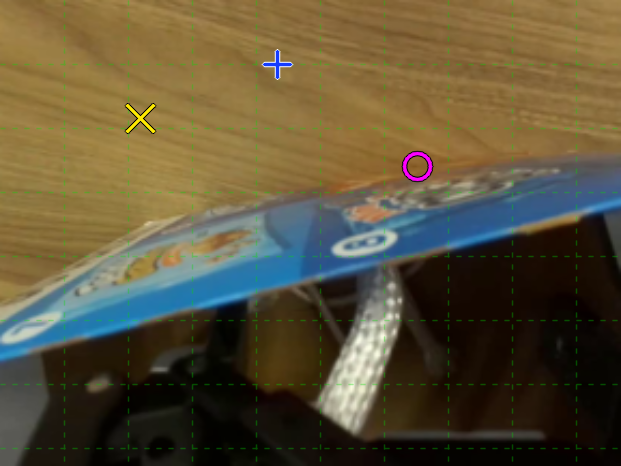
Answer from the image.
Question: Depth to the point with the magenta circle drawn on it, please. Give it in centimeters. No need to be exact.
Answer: Around 33 centimeters

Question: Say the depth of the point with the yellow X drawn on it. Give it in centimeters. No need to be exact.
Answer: Around 32 centimeters

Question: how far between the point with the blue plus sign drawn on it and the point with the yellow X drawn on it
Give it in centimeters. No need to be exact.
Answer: Around 9 centimeters

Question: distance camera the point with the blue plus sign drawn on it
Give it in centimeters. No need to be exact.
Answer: Around 30 centimeters

